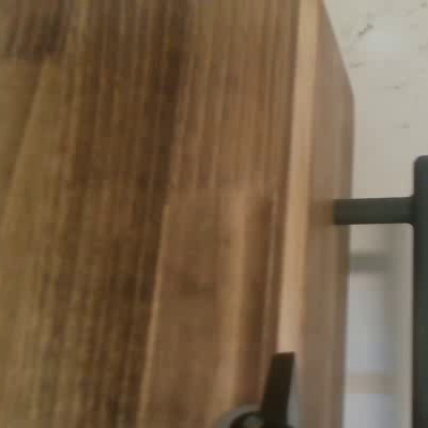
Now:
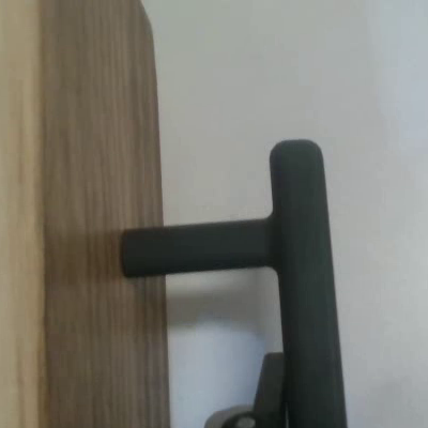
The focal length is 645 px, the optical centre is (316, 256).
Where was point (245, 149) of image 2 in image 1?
out of view
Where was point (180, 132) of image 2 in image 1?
out of view
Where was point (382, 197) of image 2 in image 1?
out of view
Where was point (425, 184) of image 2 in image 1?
out of view
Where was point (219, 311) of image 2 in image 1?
out of view
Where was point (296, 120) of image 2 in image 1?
out of view
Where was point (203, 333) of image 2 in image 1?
out of view
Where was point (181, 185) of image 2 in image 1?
out of view
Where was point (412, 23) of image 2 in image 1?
out of view
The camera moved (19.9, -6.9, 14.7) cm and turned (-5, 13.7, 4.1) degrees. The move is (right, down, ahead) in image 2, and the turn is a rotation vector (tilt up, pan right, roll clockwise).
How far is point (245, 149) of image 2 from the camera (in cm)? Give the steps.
In image 1: out of view, so can't triangulate
Estimated depth ≈ 25.0 cm
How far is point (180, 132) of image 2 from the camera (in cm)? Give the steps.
In image 1: out of view, so can't triangulate
Estimated depth ≈ 25.1 cm
